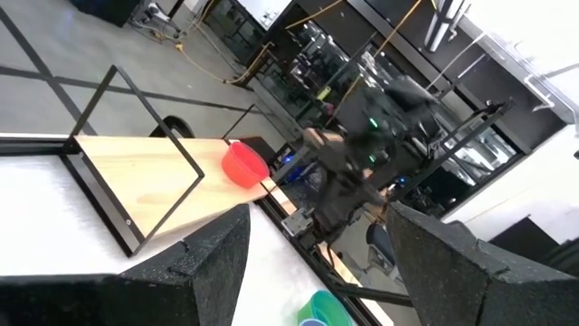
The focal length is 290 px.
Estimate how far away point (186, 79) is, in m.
3.632
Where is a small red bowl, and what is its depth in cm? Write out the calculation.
Position in the image: (244, 167)
Edge pixels: (227, 149), (259, 181)
Size in pixels = sqrt((259 - 227)**2 + (181 - 149)**2) = 45 px
Actual size ~ 10.7 cm
Depth = focal length * actual size / size in pixels = 290 * 10.7 / 45 = 69.0 cm
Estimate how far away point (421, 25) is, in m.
3.703
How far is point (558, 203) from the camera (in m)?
3.423
